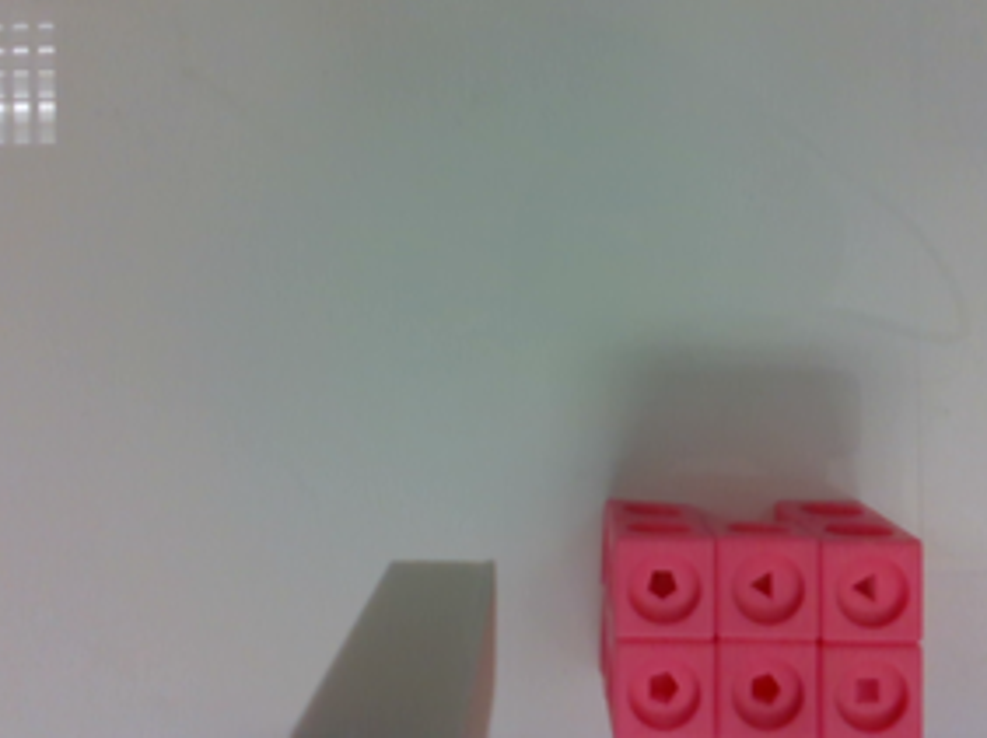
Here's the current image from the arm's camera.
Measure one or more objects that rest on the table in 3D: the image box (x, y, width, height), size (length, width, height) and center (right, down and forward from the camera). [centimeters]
red plastic cube block: [606, 500, 108, 140]; [2.1, 2.0, 3.9]; [3.3, 4.0, 22.4] cm

